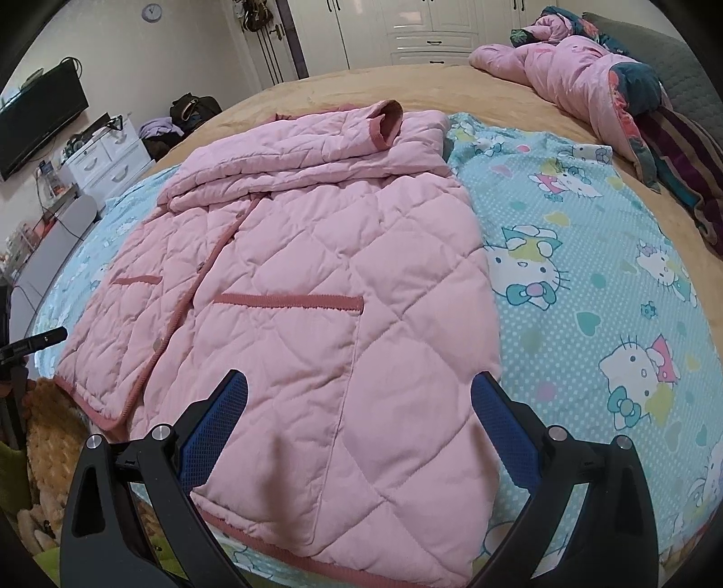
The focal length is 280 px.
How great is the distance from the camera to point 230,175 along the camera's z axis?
360 millimetres

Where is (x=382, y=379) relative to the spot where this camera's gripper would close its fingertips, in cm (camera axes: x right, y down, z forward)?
(1.2, 1.2, 2.8)

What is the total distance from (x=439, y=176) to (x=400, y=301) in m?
0.204

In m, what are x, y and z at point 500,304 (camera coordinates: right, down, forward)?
(0.120, 0.006, 0.216)

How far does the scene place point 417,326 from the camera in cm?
17.7

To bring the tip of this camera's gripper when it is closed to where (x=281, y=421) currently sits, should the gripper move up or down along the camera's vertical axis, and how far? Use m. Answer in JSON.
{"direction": "down", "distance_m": 0.038}

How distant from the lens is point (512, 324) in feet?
0.663

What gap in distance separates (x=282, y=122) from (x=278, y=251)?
29.2 centimetres

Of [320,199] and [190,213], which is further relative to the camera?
[190,213]

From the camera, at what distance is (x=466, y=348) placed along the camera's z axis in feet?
0.524

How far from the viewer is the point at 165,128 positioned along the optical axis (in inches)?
51.12

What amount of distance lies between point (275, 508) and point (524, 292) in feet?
0.821

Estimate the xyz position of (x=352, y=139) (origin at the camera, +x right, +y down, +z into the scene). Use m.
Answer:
(-0.009, -0.192, 0.303)

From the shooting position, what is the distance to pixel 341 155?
31.4cm

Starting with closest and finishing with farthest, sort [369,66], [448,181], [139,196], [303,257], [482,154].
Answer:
[303,257], [448,181], [482,154], [139,196], [369,66]

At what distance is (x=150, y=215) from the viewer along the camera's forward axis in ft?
1.350

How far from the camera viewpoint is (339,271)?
229 millimetres

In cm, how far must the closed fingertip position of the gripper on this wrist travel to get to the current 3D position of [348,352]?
4.6

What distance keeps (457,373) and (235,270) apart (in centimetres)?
22.8

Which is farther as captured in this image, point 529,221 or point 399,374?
point 529,221

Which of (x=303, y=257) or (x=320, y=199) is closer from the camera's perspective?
(x=303, y=257)

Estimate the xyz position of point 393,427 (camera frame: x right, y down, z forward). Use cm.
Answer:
(1.8, 7.0, 13.7)

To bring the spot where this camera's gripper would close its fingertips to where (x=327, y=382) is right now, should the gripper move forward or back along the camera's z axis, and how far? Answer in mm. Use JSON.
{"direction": "forward", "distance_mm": 33}

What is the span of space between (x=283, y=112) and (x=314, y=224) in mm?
715

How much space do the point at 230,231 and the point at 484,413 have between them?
0.326 meters

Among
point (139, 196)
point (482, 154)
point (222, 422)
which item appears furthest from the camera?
point (139, 196)

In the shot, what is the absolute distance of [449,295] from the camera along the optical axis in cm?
18.8
